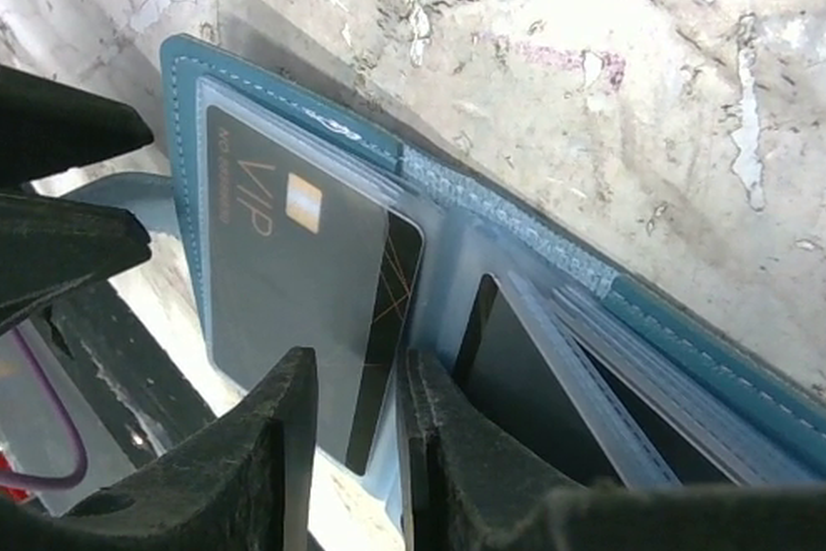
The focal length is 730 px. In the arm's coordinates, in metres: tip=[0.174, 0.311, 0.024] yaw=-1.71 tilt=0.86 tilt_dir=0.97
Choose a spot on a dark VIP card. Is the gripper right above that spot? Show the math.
Dark VIP card: pixel (287, 267)
Where the gripper would land: (372, 353)
Error right in the image ≈ -0.022 m
Error up in the image ≈ 0.013 m
Image right, in the arm's axes = (cos(yaw), sin(yaw)) = (cos(-1.71), sin(-1.71)) = (-0.139, -0.990)
Image up, in the arm's axes = (-sin(yaw), cos(yaw)) = (0.990, -0.139)
Move = error right × image right + error up × image up = -0.022 × (-0.139, -0.990) + 0.013 × (0.990, -0.139) = (0.016, 0.020) m
New position = tip + move = (0.174, 0.311) + (0.016, 0.020) = (0.190, 0.331) m
Length of the move = √(0.016² + 0.020²) = 0.026 m
Lined up (within 0.02 m)? 0.026 ≥ 0.02, so no
